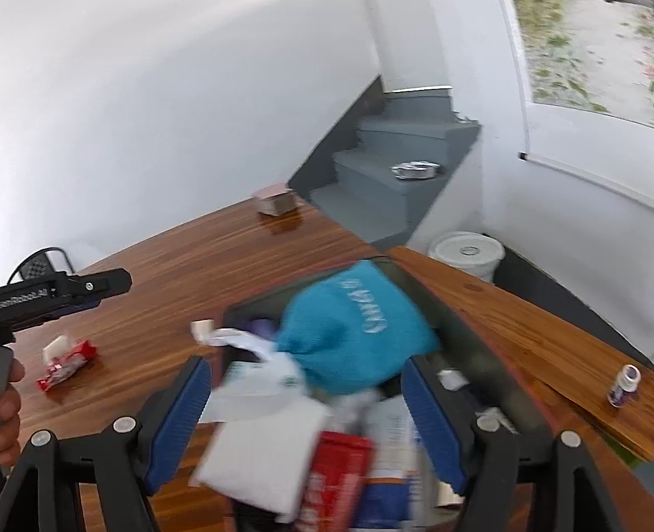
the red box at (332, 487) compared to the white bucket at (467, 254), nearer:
the red box
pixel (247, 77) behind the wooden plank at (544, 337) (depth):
40.7 in
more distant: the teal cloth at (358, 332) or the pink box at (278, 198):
the pink box
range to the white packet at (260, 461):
5.6 in
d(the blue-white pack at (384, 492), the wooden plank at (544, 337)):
26.4 in
